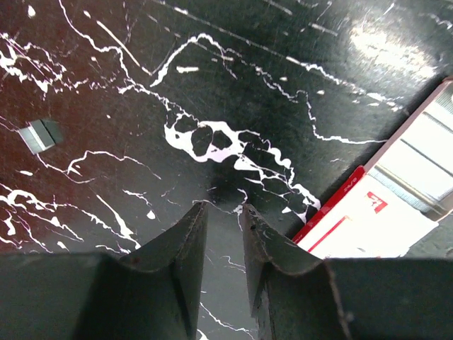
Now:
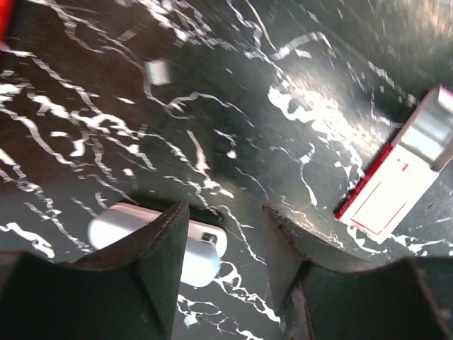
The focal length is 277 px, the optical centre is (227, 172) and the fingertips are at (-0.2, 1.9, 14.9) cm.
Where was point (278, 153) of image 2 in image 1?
[203, 207]
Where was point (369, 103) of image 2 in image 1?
[306, 117]
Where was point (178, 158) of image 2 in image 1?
[100, 226]
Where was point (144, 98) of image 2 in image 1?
[40, 167]
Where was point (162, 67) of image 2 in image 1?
[41, 129]
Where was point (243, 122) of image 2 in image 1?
[148, 175]
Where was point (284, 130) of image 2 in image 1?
[199, 177]
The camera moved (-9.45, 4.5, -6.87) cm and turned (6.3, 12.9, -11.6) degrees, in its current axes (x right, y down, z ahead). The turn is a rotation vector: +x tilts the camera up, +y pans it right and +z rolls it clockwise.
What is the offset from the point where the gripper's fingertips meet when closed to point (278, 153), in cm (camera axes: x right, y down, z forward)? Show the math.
Match in image 1: (203, 207)
Lens distortion: small
Corrected for the turn = (203, 207) rotated by (-6.3, -12.9, 11.6) degrees = (127, 228)
Disparity in x = 127 - 278 = -151 px
Pixels from centre = 127 - 227 = -100 px
Depth = (focal length · move right - pixels from centre · move ahead) / disparity = (277 · (-9.45) - (-100) · (-6.87)) / (-151) = (-2617.65 - 687) / (-151) = -3304.65 / (-151) = 21.9 cm
Right of the camera = (x - centre x) · depth / focal length = (278 - 227) · 21.9 / 277 = 4.0 cm
Down from the camera = (y - centre y) · depth / focal length = (153 - 172) · 21.9 / 277 = -1.5 cm
Offset = (right, down, depth) - fingertips = (4.0, -1.5, 21.9) - (-0.2, 1.9, 14.9) = (4.2, -3.4, 7.0) cm
Between the fingers? no
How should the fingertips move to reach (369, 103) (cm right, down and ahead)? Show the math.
Match in image 1: (306, 117)
Lens distortion: small
Corrected for the turn = (306, 117) rotated by (-6.3, -12.9, 11.6) degrees = (247, 159)
Disparity in x = 247 - 369 = -122 px
Pixels from centre = 247 - 227 = 20 px
Depth = (focal length · move right - pixels from centre · move ahead) / disparity = (277 · (-9.45) - 20 · (-6.87)) / (-122) = (-2617.65 - (-137.4)) / (-122) = -2480.25 / (-122) = 20.3 cm
Right of the camera ≈ 10.5 cm
Down from the camera ≈ -5.2 cm
Offset = (right, down, depth) - fingertips = (10.5, -5.2, 20.3) - (-0.2, 1.9, 14.9) = (10.7, -7.1, 5.4) cm
Between the fingers? no
